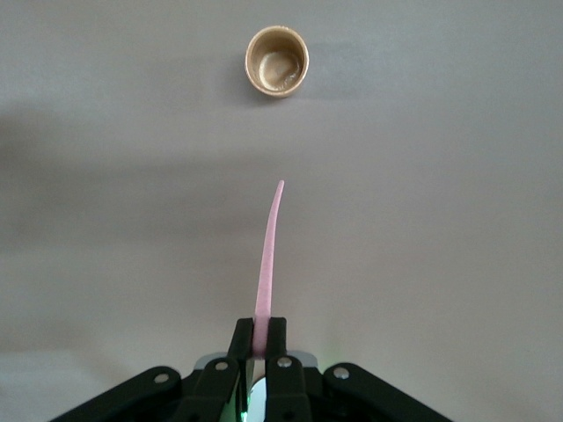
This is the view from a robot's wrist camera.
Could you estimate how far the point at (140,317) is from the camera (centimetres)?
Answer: Roughly 68.2 cm from the viewpoint.
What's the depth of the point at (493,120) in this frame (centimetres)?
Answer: About 55.2 cm.
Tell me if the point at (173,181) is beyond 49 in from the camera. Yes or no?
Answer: No
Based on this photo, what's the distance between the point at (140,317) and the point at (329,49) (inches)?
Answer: Around 24.0 in, point to point.
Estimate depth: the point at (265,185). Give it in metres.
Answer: The camera is 0.594 m from the point at (265,185).
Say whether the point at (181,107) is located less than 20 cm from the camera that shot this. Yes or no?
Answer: No
